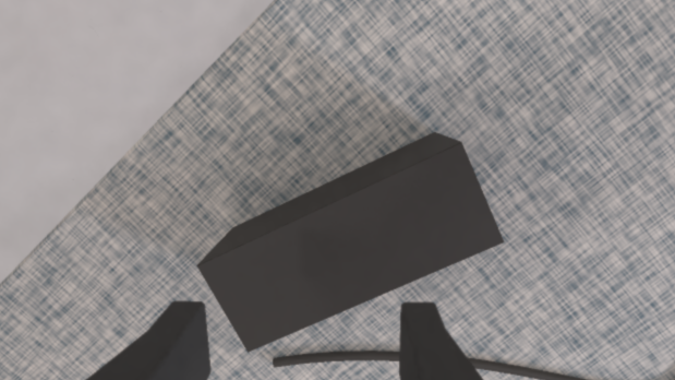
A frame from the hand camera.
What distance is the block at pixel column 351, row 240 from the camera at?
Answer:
14.5 centimeters
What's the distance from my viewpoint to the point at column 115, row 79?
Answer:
90.9 centimeters
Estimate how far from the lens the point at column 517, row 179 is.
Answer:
18.5 centimeters
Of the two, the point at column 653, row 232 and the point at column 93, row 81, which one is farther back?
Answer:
the point at column 93, row 81
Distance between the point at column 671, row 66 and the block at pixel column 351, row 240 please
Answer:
15.9 centimeters
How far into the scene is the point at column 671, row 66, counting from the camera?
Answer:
17.2 centimeters
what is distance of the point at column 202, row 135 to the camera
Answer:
18.6 centimeters
